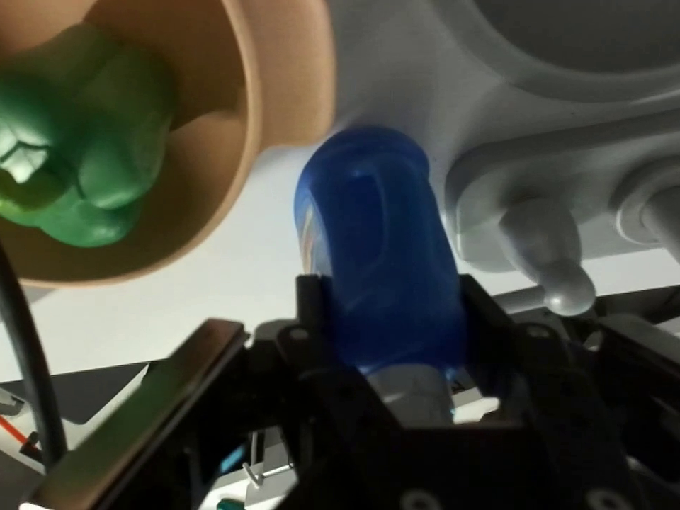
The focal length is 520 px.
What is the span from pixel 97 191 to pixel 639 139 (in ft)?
0.599

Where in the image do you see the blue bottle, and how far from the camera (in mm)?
(376, 234), 156 mm

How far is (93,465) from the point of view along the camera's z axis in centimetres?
7.9

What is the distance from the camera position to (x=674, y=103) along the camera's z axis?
20.2 cm

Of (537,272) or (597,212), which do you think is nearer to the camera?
(537,272)

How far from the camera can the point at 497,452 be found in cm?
9.1

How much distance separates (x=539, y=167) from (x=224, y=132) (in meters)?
0.118

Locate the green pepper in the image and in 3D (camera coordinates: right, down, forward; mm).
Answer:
(72, 134), at (-61, -28, 115)

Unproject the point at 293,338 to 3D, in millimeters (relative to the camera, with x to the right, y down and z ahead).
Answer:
(-11, 20, 122)

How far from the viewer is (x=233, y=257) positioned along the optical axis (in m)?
0.247

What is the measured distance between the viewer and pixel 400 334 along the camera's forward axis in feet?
0.450

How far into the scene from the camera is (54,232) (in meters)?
0.130

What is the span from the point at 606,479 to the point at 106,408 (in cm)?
54.7

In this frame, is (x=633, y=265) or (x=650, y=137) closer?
(x=650, y=137)

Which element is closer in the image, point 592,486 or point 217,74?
point 592,486

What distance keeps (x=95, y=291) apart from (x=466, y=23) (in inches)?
8.26

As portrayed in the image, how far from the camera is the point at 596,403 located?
96mm

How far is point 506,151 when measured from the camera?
20.5cm

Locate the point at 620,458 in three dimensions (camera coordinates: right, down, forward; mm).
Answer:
(41, 30, 79)
